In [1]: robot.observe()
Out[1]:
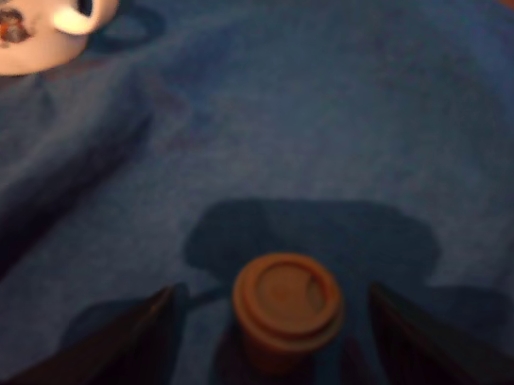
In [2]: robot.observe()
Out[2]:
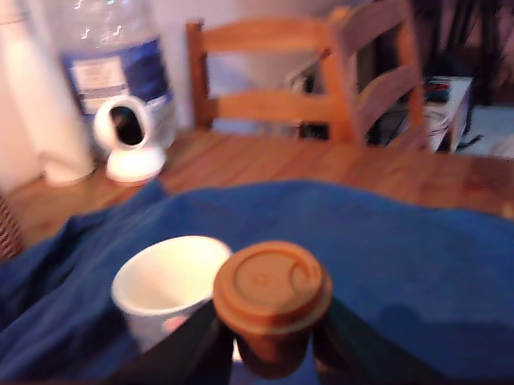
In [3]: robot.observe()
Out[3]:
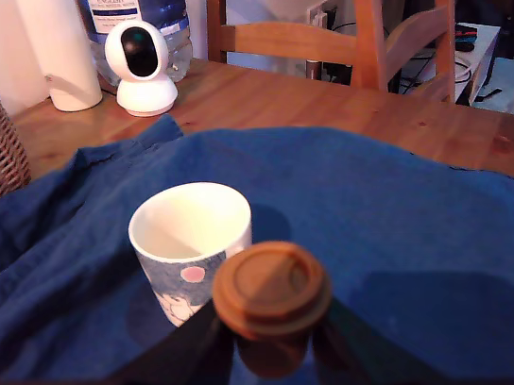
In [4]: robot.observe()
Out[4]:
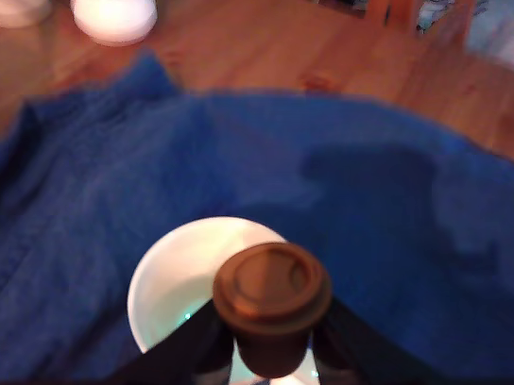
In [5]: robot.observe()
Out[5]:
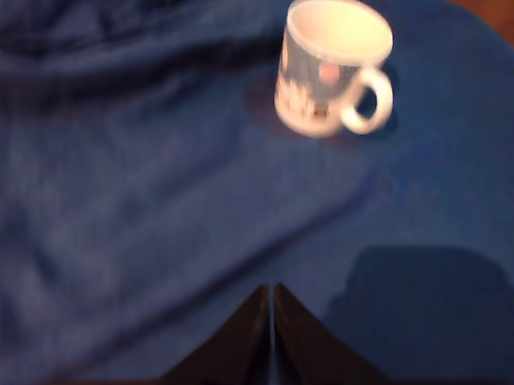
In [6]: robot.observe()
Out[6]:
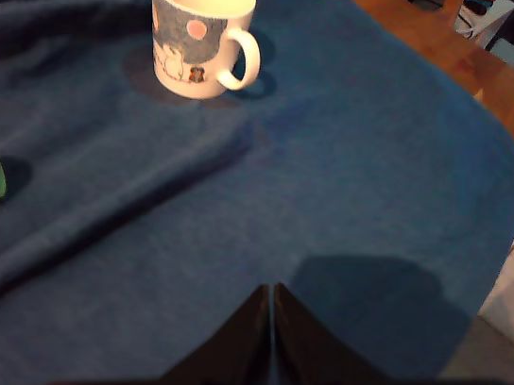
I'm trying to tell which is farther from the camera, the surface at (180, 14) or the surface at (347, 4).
My answer is the surface at (347, 4).
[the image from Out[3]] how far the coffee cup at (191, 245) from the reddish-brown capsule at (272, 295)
Estimated: 22.7 centimetres.
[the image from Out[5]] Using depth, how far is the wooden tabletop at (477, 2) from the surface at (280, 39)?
It's about 34.7 centimetres.
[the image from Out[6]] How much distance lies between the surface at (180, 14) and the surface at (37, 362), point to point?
About 24.8 centimetres apart.
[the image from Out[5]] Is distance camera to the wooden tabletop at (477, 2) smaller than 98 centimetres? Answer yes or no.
Yes
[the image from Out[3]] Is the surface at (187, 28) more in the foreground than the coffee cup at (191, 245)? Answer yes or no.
No
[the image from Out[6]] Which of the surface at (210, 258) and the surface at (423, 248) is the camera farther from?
The surface at (423, 248) sits farther back.
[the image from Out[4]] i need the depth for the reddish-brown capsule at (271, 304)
The depth is 9.8 centimetres.
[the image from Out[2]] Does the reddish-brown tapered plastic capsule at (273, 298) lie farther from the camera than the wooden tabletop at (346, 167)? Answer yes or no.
No
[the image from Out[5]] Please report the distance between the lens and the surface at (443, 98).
41.2 centimetres or so.
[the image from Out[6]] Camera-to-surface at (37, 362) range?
The camera is 21.1 centimetres from the surface at (37, 362).
